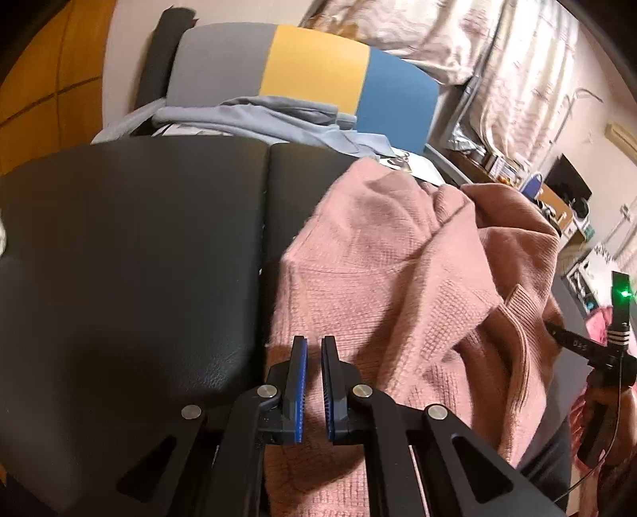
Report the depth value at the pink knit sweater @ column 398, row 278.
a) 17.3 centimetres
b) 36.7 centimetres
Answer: a
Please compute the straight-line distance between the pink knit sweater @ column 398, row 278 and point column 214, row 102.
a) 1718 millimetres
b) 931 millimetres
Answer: b
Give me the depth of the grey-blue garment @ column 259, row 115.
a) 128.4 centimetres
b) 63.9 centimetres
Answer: b
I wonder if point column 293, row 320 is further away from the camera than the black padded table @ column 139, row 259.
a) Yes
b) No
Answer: b
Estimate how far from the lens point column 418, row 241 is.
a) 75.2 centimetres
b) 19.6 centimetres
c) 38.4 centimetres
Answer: b
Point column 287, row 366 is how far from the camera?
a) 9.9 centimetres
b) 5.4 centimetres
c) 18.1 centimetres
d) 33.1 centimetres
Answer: a
